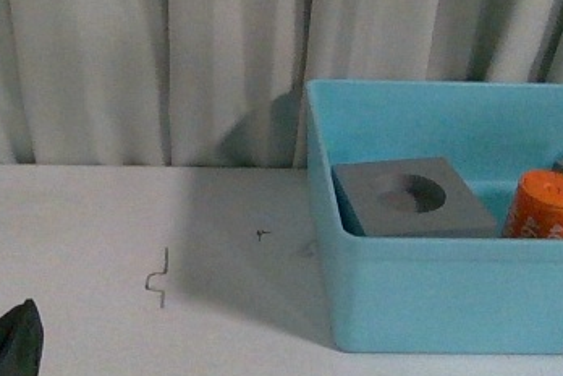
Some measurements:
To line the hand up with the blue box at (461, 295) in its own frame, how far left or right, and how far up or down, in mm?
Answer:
right 137 mm, down 201 mm
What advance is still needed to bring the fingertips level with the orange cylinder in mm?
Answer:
296 mm
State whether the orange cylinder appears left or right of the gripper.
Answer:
right
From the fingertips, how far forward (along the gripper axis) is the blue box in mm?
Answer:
238 mm
